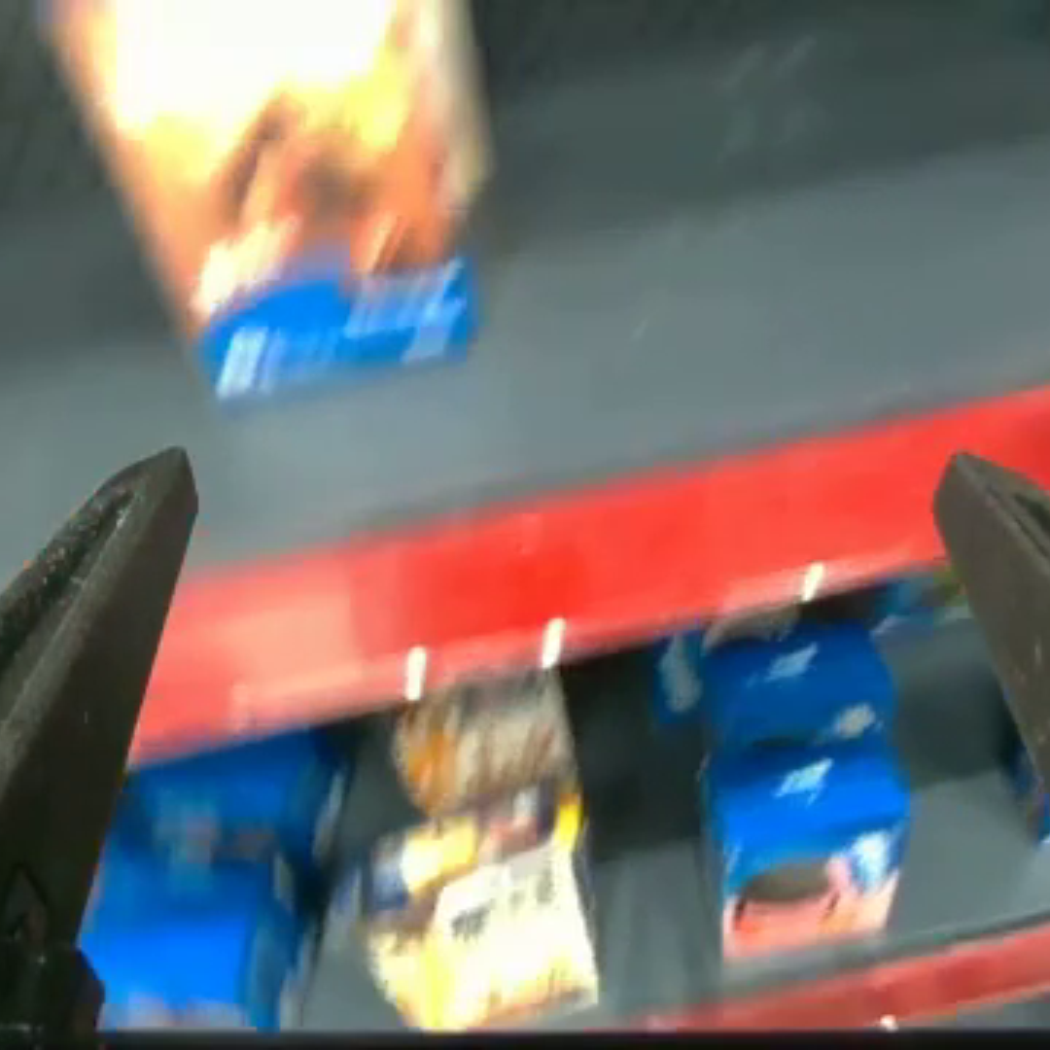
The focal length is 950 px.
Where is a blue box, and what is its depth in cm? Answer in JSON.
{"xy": [803, 803], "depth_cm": 46.7}
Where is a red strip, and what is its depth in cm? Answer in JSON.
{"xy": [628, 555], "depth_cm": 25.1}
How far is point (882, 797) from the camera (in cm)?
45.9
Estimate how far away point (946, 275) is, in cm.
28.8
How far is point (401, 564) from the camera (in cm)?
24.6
